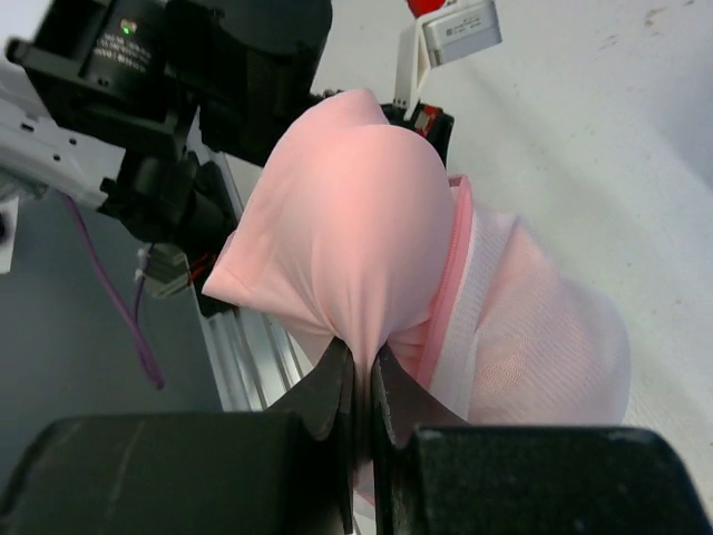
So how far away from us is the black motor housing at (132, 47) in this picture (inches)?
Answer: 9.1 in
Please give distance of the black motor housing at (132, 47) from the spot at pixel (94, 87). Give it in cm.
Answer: 3.1 cm
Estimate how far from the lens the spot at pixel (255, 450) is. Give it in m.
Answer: 0.033 m
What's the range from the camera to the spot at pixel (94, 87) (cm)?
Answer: 22.1 cm
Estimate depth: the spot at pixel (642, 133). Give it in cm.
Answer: 38.4 cm
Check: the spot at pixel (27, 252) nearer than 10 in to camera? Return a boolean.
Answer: False
